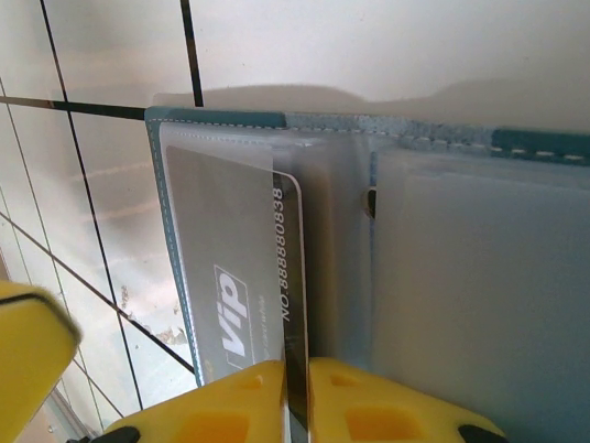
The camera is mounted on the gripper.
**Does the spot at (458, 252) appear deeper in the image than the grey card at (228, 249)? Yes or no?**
No.

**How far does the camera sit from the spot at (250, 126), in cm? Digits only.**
10.0

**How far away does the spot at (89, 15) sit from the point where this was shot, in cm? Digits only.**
14.1

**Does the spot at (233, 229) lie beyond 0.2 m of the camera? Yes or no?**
No.

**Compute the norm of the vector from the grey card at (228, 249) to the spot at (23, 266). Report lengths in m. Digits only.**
0.350

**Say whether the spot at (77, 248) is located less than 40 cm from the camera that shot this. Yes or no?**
Yes.

